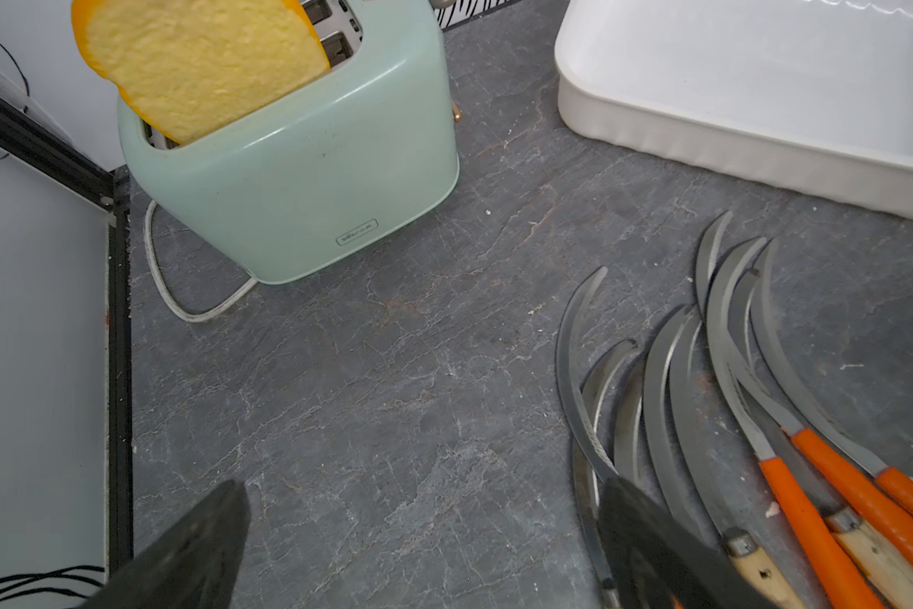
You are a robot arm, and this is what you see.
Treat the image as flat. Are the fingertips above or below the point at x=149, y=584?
Above.

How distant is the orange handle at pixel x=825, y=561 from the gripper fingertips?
About 30.4cm.

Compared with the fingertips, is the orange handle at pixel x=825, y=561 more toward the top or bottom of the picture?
Bottom.

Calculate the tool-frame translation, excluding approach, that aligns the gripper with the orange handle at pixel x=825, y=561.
24.7cm right; 16.2cm down.

